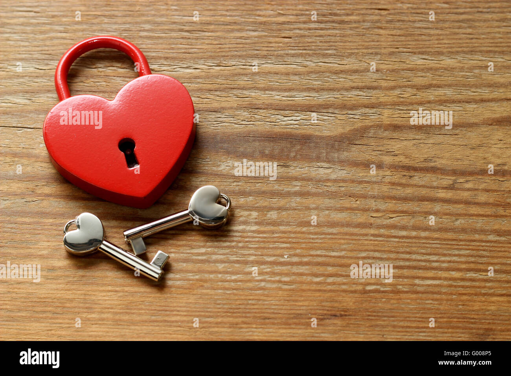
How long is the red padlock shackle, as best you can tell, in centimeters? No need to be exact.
2 centimetres

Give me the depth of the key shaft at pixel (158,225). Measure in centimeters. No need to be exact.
15 centimetres

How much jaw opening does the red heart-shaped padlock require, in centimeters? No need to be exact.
3 centimetres

